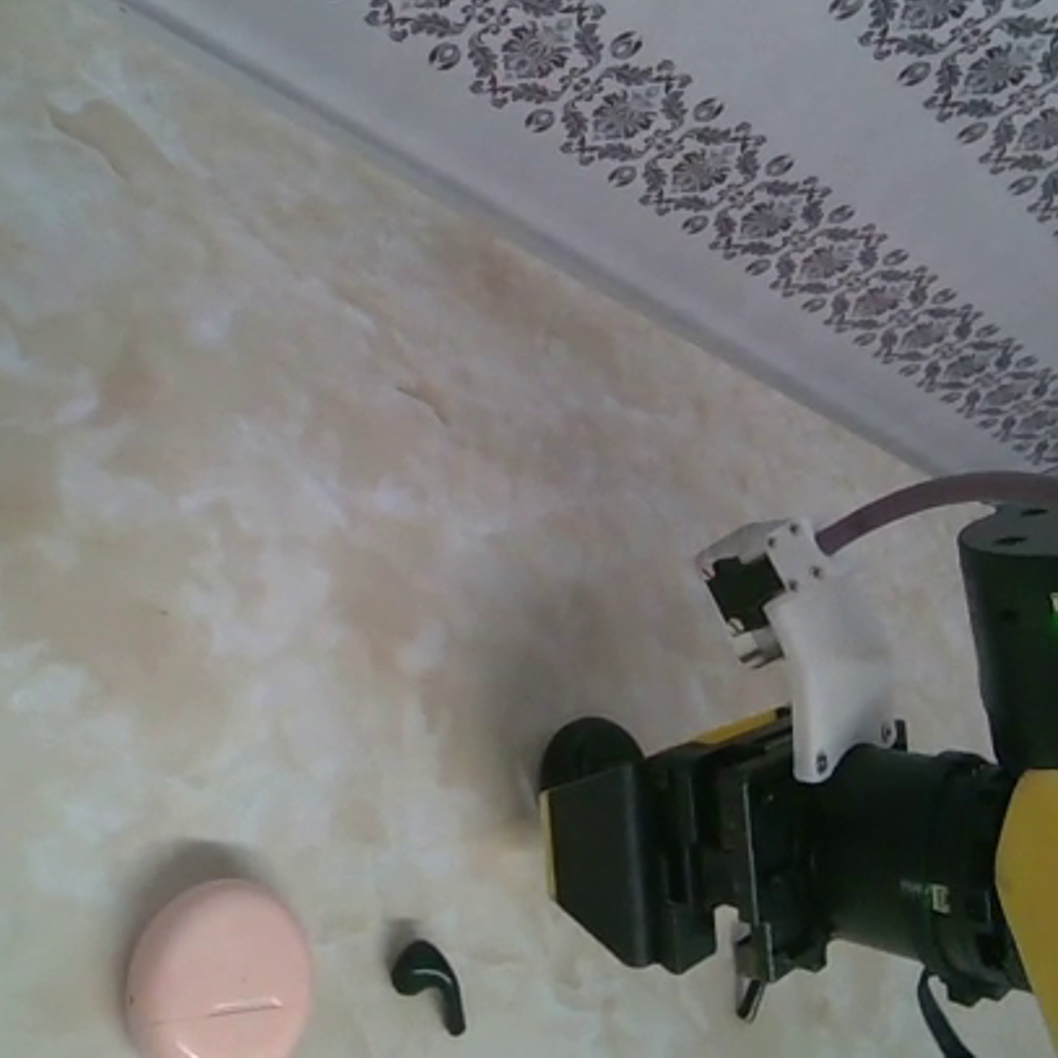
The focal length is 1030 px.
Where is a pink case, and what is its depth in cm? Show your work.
Pixel: (214, 968)
Edges: (128, 968), (310, 968)
Size in pixels = 310 - 128 = 182 px
Real size: about 4.8 cm
Depth = focal length * real size / size in pixels = 1030 * 4.8 / 182 = 27.2 cm
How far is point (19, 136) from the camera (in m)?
0.340
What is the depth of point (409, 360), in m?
0.425
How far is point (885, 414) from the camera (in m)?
0.750
